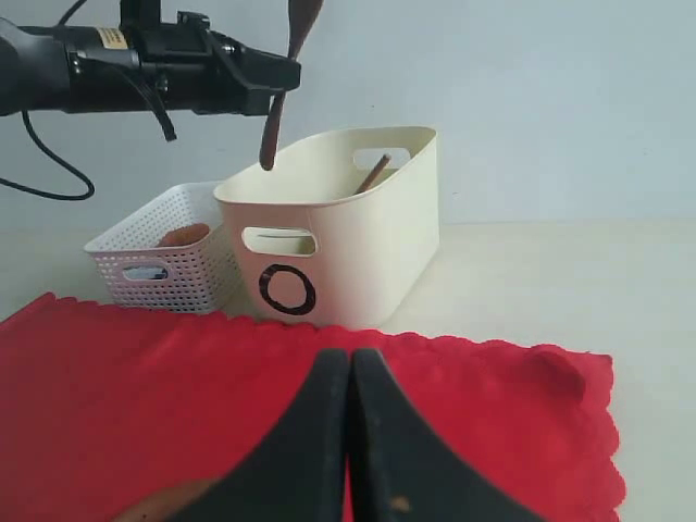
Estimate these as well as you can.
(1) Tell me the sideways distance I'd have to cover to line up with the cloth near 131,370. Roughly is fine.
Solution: left: 0.18 m
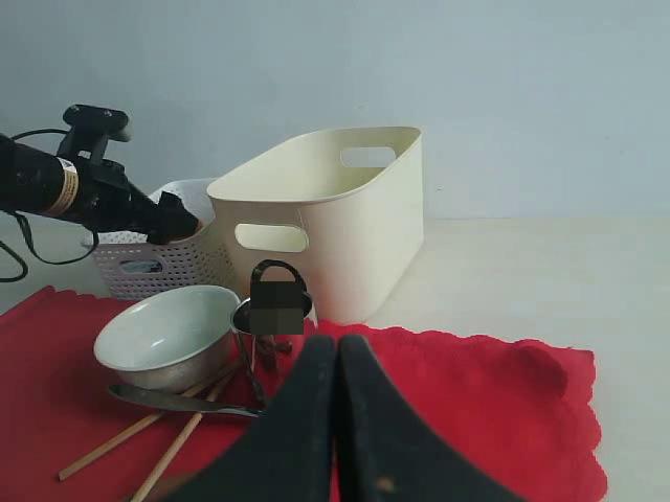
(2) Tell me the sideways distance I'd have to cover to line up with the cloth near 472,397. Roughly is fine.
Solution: right: 0.10 m
